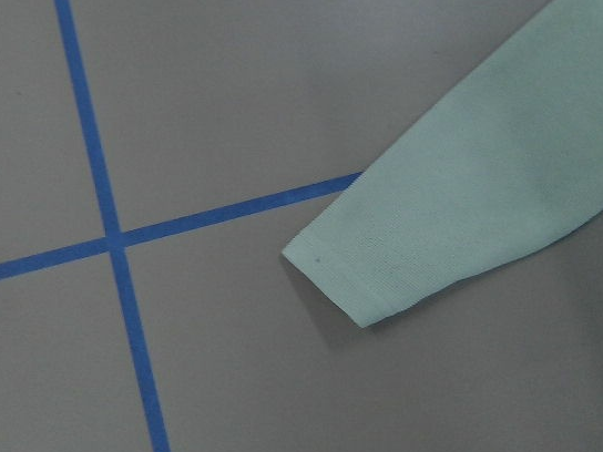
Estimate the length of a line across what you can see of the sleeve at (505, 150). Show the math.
Real span ≈ 13.4 cm
Edges: (452, 90), (574, 228)
Apparent span = √((574 - 452)² + (228 - 90)²) = 184 px
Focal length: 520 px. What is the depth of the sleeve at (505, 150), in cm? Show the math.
Distance from the camera = focal length · real span / apparent span = 520 · 13.4 / 184 = 37.9 cm
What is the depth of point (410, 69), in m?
0.38
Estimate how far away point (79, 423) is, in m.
0.31
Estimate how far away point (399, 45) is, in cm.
38.3
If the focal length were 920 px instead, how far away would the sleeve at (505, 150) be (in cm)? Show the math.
Distance from the camera = focal length · real span / apparent span = 920 · 13.4 / 184 = 67.0 cm
